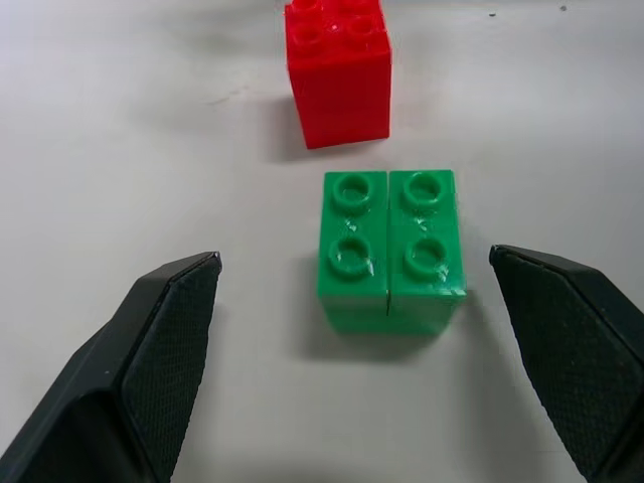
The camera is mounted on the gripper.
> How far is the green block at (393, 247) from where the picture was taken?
approx. 9.0 centimetres
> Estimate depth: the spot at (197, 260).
approx. 9.3 centimetres
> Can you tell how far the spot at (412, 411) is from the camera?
approx. 9.9 centimetres
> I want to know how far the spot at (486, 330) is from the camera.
approx. 10.4 centimetres
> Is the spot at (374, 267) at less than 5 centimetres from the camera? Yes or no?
no
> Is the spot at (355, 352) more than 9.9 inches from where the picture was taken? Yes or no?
no
